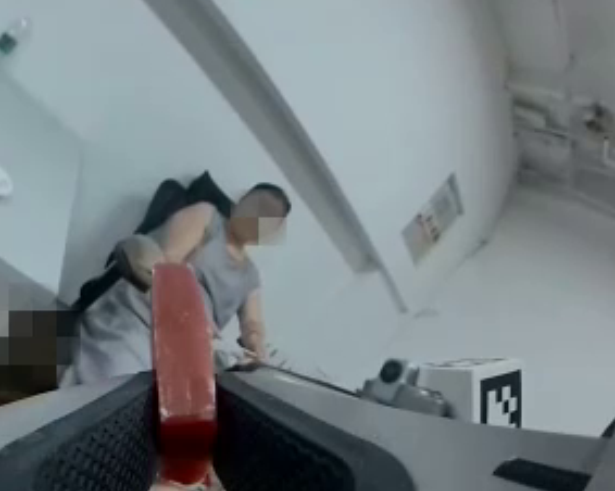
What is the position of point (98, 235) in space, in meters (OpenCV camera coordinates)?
(-0.877, -0.031, 1.209)

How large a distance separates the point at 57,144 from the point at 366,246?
5.834ft

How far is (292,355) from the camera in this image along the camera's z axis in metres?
2.40

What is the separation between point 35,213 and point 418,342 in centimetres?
258.1

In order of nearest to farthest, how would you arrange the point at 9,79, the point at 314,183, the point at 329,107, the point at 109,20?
the point at 9,79, the point at 109,20, the point at 329,107, the point at 314,183

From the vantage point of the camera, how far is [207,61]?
1151mm

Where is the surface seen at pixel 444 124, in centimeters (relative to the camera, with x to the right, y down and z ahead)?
(82.5, -67.0, 193.2)

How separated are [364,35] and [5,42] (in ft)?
4.73

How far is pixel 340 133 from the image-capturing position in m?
1.51

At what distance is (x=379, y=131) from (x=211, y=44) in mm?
904

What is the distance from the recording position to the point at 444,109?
1875 millimetres

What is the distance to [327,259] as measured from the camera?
208.2 centimetres

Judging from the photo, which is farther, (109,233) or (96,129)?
(109,233)

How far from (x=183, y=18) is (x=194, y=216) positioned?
772 millimetres

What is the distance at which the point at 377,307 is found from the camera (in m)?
2.50

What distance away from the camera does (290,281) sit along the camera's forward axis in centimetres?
199.5

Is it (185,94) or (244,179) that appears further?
(244,179)

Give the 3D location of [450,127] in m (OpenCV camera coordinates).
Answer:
(0.882, -0.672, 1.976)

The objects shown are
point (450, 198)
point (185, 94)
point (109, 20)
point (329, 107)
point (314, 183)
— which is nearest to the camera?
point (109, 20)

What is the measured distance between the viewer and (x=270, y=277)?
1.89 metres

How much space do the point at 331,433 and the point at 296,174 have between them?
64.11 inches

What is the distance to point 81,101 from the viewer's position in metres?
0.93
